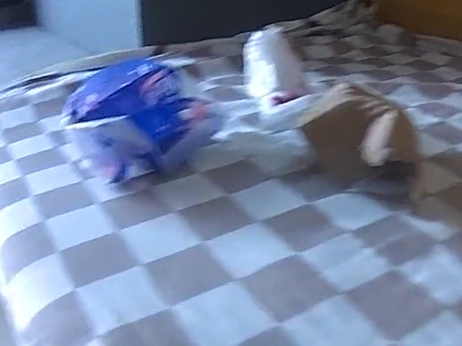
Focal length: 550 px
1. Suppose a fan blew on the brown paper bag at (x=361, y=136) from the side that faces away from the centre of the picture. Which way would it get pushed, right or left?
Left
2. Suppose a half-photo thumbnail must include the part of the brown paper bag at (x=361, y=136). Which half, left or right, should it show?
Right
